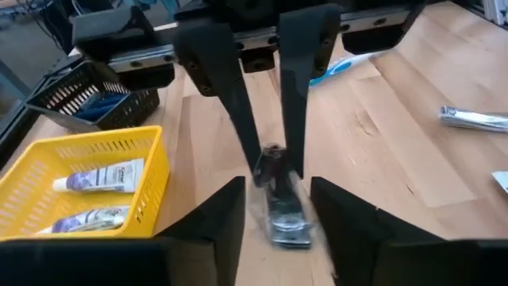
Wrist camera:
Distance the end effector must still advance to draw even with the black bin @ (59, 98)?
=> 278mm
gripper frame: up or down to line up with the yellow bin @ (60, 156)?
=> Down
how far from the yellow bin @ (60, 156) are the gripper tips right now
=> 287mm
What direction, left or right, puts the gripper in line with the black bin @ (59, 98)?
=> Left
